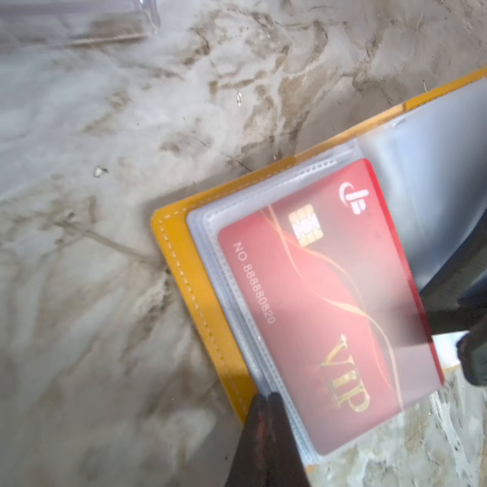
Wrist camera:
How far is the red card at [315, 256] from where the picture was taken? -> ~8.8 centimetres
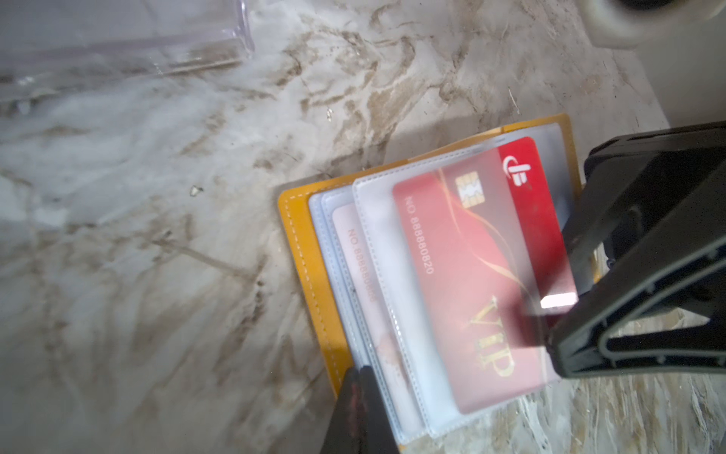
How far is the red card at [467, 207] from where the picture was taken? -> ~9.1 centimetres
